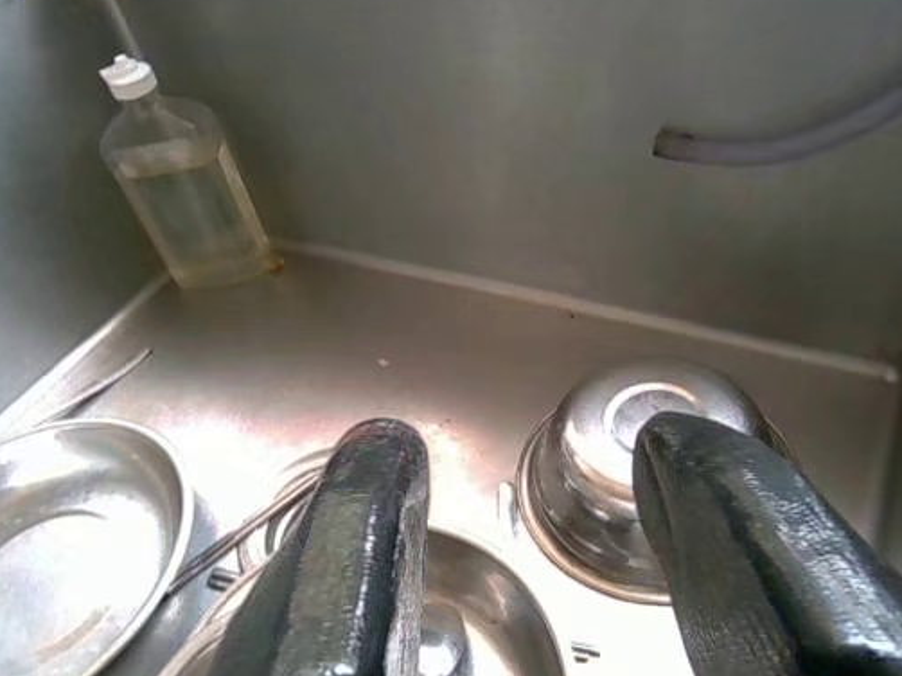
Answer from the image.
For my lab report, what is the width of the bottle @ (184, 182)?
0.079 m
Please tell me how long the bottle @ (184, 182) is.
0.171 m
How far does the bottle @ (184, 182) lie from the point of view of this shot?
0.504 m
